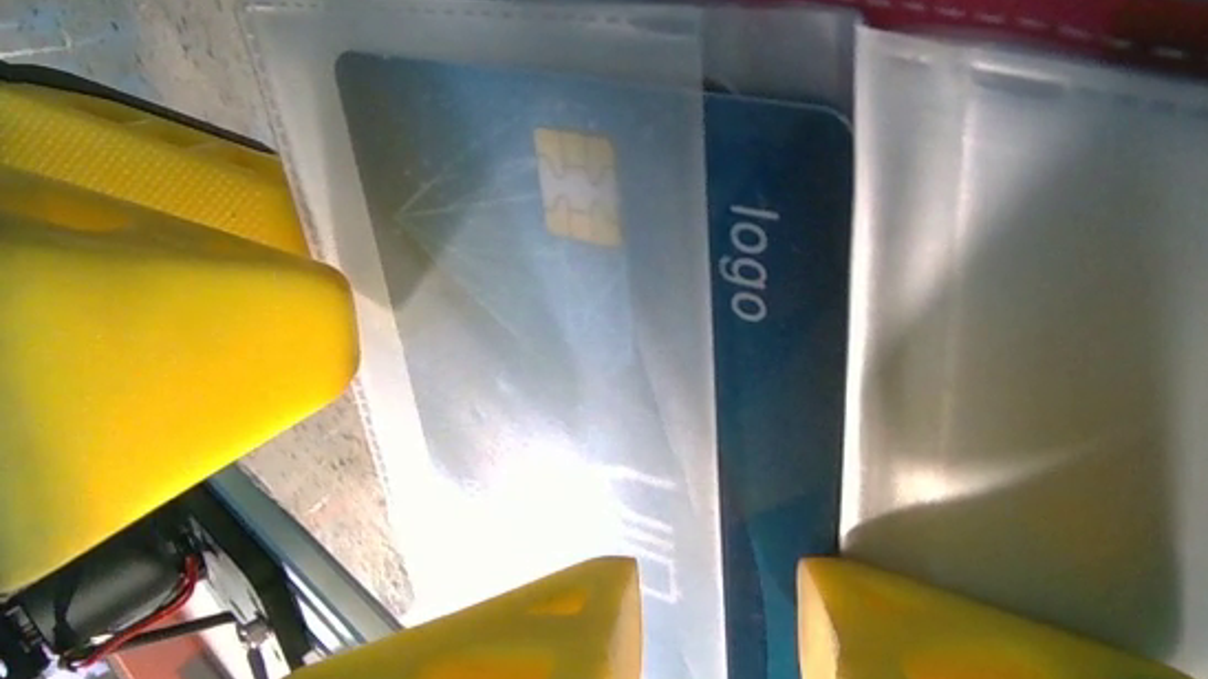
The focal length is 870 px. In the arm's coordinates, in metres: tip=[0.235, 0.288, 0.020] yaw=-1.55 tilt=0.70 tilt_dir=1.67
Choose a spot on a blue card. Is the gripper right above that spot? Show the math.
Blue card: pixel (770, 406)
Where the gripper would land: (746, 576)
Offset right in the picture ≈ 0.002 m
Offset up in the picture ≈ 0.024 m
Picture right, in the arm's axes = (cos(yaw), sin(yaw)) = (cos(-1.55), sin(-1.55)) = (0.021, -1.000)
Picture up, in the arm's axes = (-sin(yaw), cos(yaw)) = (1.000, 0.021)
Move = offset right * picture right + offset up * picture up = 0.002 * (0.021, -1.000) + 0.024 * (1.000, 0.021) = (0.024, -0.001) m
Target = tip + move = (0.235, 0.288) + (0.024, -0.001) = (0.259, 0.287) m
Length of the move = sqrt(0.024^2 + (-0.001)^2) = 0.024 m
Lined up (within 0.02 m)? 0.024 >= 0.02, so no
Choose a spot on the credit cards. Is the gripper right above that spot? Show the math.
Credit cards: pixel (519, 340)
Where the gripper would land: (746, 576)
Offset right in the picture ≈ -0.033 m
Offset up in the picture ≈ 0.019 m
Picture right, in the arm's axes = (cos(yaw), sin(yaw)) = (cos(-1.55), sin(-1.55)) = (0.021, -1.000)
Picture up, in the arm's axes = (-sin(yaw), cos(yaw)) = (1.000, 0.021)
Move = offset right * picture right + offset up * picture up = -0.033 * (0.021, -1.000) + 0.019 * (1.000, 0.021) = (0.018, 0.033) m
Target = tip + move = (0.235, 0.288) + (0.018, 0.033) = (0.253, 0.321) m
Length of the move = sqrt(0.018^2 + 0.033^2) = 0.038 m
Lined up (within 0.02 m)? 0.038 >= 0.02, so no
